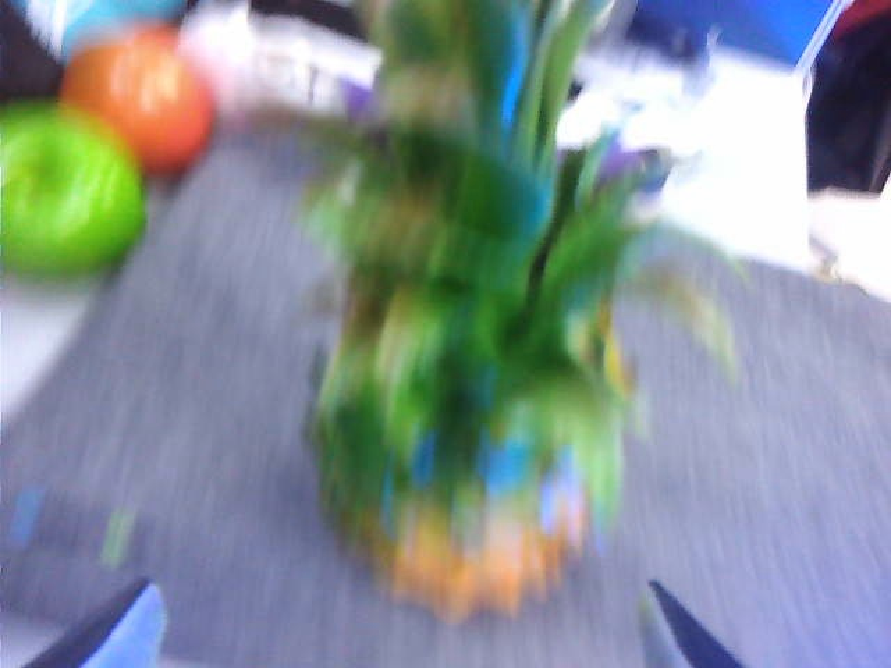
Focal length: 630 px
Relative to the end effector, the green fruit seen at (73, 209) falls on the left.
Along the tool axis, the green fruit seen at (73, 209) sits beyond the tool tip by 0.214m.
